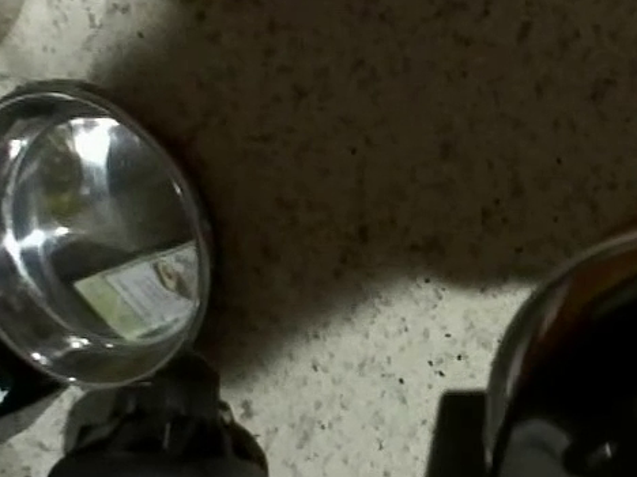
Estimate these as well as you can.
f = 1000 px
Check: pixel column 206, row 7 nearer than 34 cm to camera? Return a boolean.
False
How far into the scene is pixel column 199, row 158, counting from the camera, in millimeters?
Close to 462 mm.
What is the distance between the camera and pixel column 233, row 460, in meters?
Looks like 0.442 m.
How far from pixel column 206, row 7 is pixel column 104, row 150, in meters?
roughly 0.080 m
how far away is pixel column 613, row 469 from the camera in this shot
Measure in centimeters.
Maybe 14.4 cm.
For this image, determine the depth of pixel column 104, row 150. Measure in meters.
Approximately 0.473 m.
